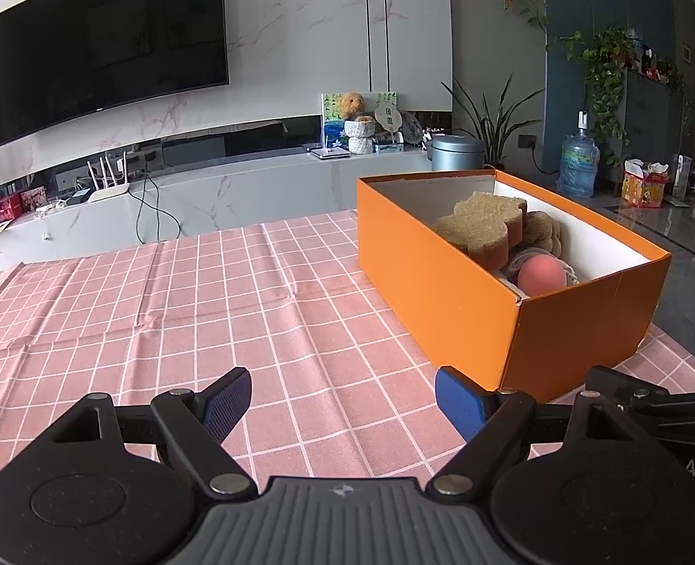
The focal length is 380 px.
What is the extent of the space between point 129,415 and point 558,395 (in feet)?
1.019

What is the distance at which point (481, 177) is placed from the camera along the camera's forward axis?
1.634 feet

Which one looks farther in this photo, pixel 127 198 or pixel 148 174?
pixel 148 174

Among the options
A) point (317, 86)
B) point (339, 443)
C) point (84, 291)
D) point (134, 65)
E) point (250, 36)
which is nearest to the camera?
point (339, 443)

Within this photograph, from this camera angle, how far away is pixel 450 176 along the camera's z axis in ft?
1.583

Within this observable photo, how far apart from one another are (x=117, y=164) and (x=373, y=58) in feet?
4.440

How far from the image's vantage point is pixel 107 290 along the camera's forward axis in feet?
1.544

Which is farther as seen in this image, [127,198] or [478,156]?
[478,156]

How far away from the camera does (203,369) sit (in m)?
0.332

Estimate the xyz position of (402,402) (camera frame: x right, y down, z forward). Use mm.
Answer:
(44, 96, 294)

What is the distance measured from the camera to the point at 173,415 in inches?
3.14

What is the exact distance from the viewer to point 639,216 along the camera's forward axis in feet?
6.225

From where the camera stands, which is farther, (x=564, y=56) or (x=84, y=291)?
(x=564, y=56)

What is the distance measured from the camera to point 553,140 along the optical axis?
7.253ft

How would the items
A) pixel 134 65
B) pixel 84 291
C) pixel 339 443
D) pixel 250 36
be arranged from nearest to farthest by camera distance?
pixel 339 443 < pixel 84 291 < pixel 134 65 < pixel 250 36

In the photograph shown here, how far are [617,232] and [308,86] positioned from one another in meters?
1.685

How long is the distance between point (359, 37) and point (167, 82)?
3.114 feet

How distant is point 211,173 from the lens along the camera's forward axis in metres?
1.551

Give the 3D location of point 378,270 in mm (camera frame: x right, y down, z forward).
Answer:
(34, -14, 424)

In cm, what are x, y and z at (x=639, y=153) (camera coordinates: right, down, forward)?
(219.9, -96.9, 210.8)

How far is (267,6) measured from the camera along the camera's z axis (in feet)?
4.637

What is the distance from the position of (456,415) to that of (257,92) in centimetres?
182.3

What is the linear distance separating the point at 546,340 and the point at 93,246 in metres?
1.770
